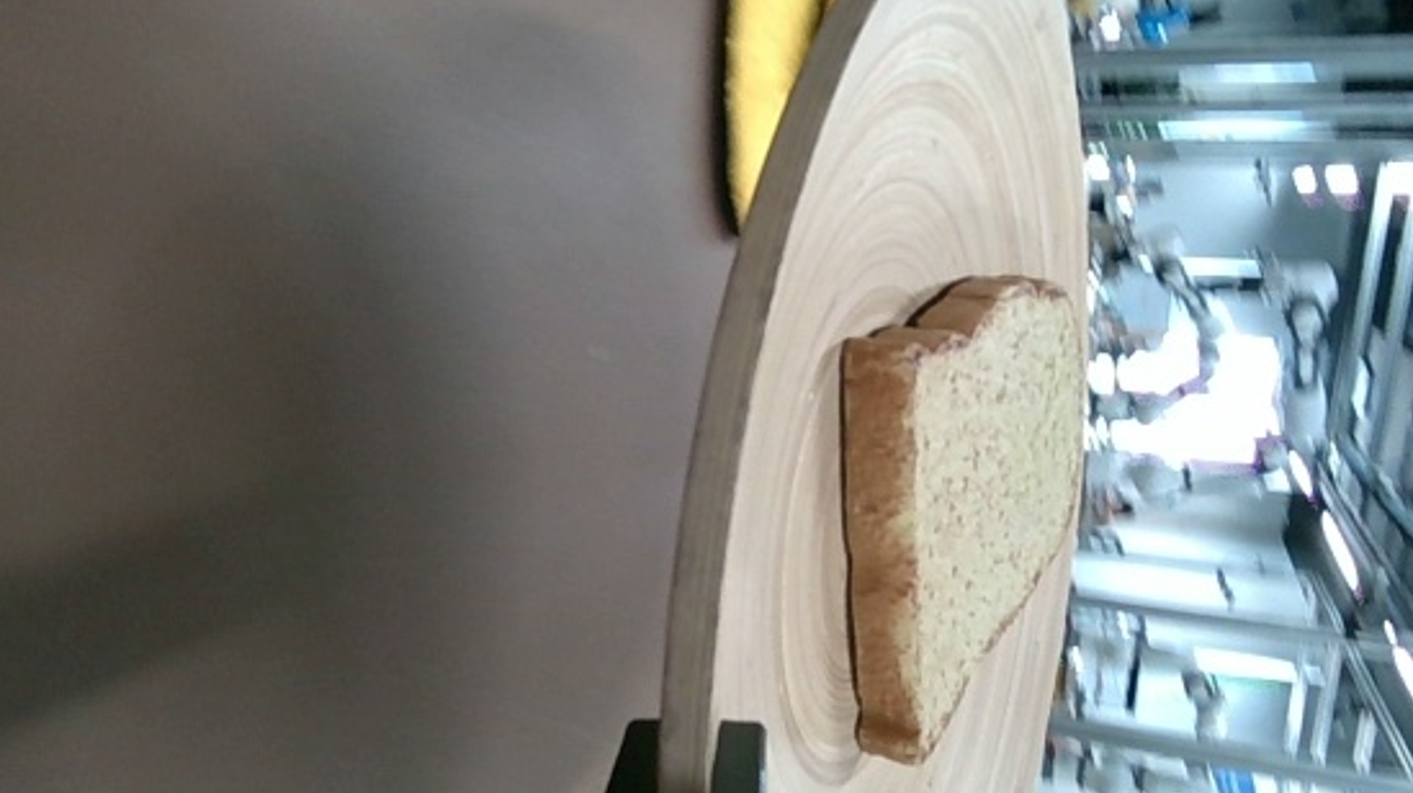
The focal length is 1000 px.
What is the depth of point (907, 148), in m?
0.20
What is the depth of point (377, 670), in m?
0.32
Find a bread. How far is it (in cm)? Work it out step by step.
Pixel: (966, 397)
Edges: (962, 281), (962, 691)
Apparent size = 691 - 281 = 410 px
Actual size ≈ 9.7 cm
Distance from the camera = focal length × actual size / apparent size = 1000 × 9.7 / 410 = 23.7 cm
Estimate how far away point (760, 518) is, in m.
0.17
